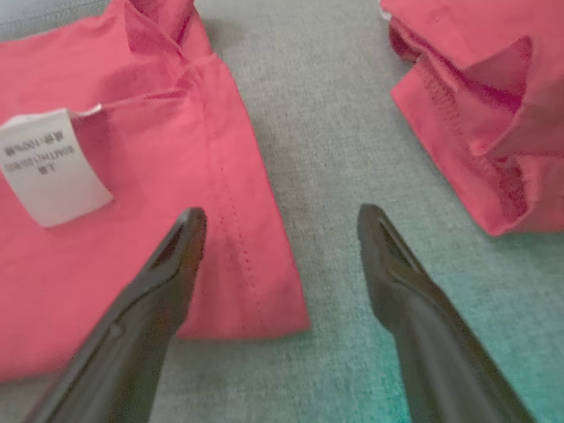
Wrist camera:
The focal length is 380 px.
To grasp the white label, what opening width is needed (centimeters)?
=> 2.4
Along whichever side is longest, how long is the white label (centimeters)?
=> 3.7
